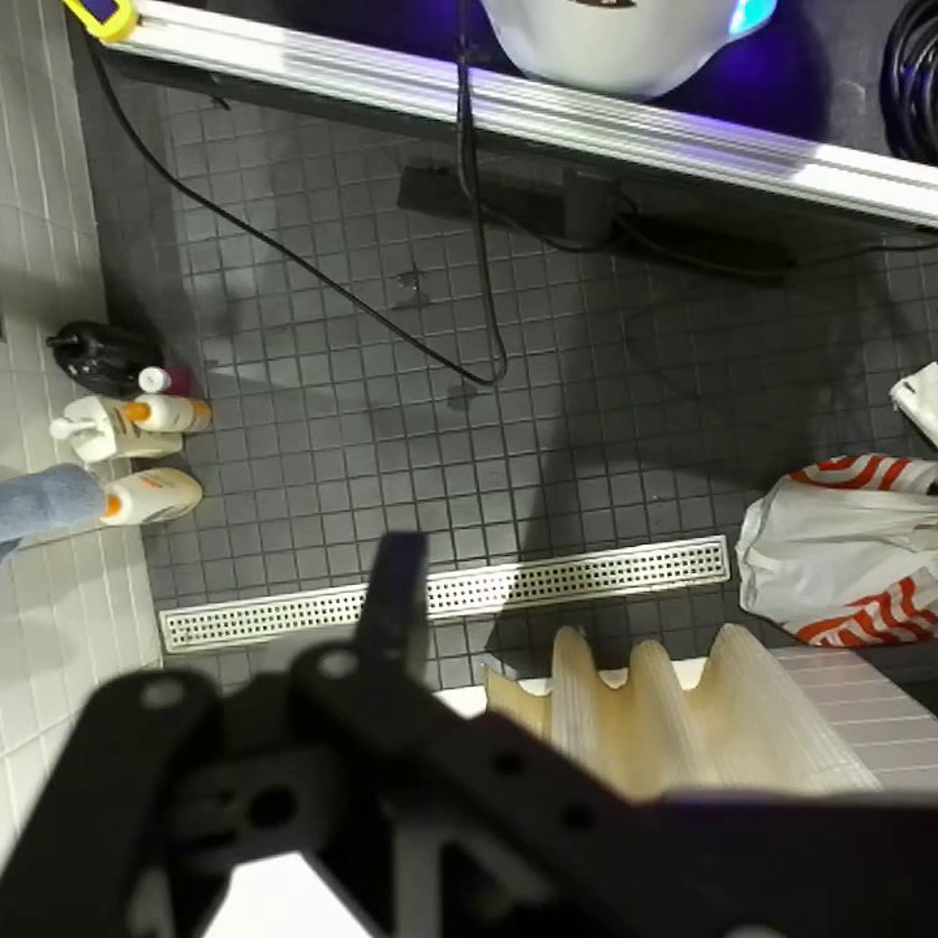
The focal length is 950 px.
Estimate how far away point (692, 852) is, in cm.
7.7
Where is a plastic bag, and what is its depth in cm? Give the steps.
Position in the image: (855, 523)
Edge pixels: (883, 456), (883, 642)
Size in pixels = 642 - 456 = 186 px
True size ~ 28.8 cm
Depth = focal length * true size / size in pixels = 950 * 28.8 / 186 = 147.1 cm
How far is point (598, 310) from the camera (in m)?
1.584
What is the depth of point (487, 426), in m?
1.609
